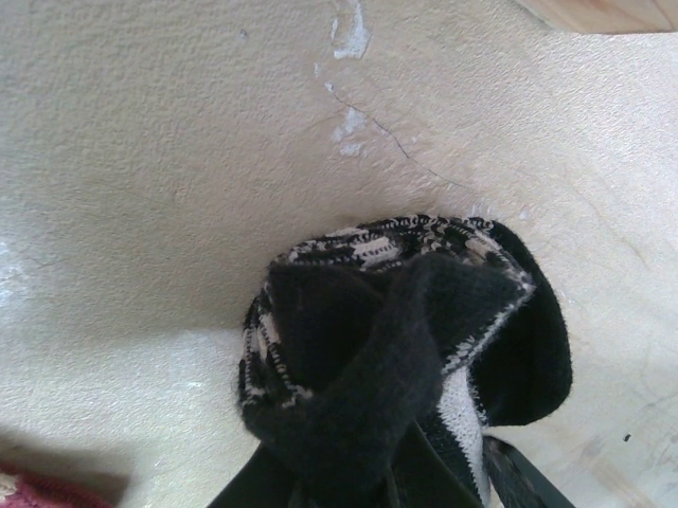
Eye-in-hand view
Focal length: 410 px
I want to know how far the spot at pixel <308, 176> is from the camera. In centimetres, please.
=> around 9.7 centimetres
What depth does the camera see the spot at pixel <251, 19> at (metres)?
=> around 0.079 metres
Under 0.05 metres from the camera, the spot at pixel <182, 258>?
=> nope
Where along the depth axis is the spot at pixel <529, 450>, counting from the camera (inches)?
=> around 8.1 inches
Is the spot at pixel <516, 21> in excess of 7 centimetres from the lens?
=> yep
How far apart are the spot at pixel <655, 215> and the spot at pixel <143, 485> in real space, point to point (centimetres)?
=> around 20.9 centimetres
